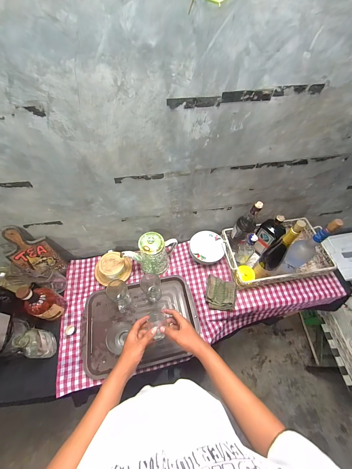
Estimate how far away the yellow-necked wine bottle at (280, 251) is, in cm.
66.6
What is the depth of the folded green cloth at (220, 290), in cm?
77.4
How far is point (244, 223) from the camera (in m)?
0.730
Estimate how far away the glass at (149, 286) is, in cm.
77.9
